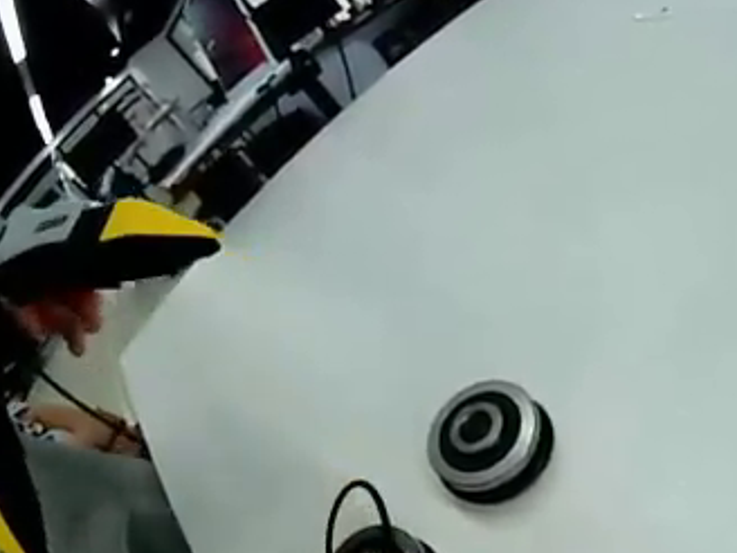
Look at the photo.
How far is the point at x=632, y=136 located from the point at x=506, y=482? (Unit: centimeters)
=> That's roughly 21.6 cm.
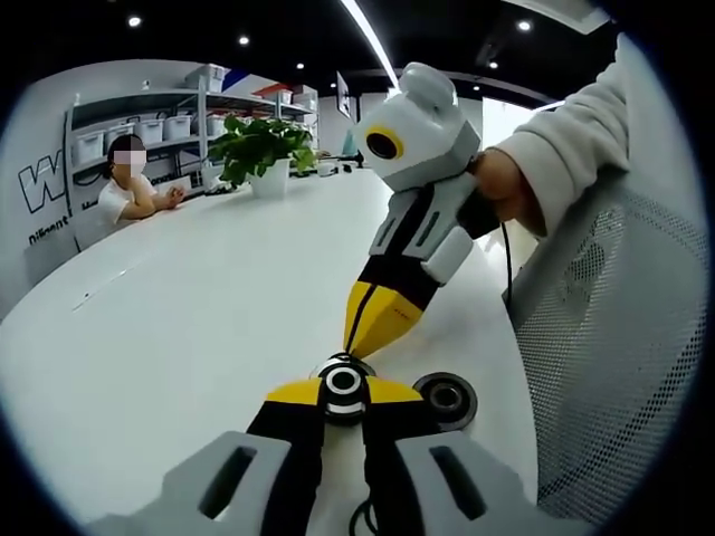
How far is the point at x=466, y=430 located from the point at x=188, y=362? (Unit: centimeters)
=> That's roughly 21.0 cm.
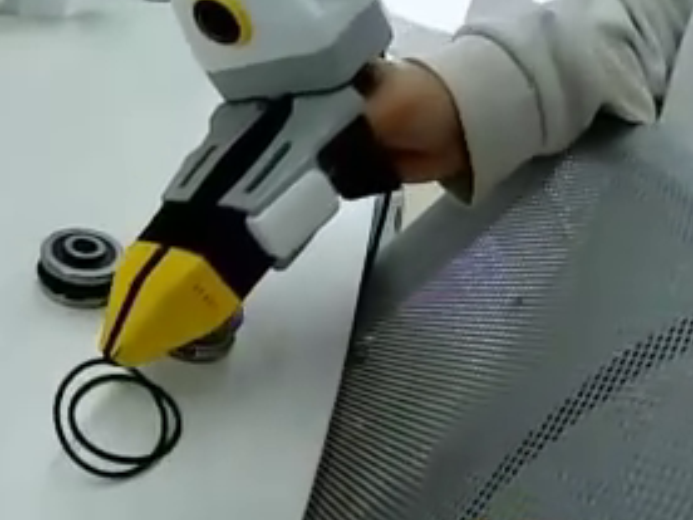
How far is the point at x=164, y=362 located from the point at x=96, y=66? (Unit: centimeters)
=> That's roughly 48.6 cm.
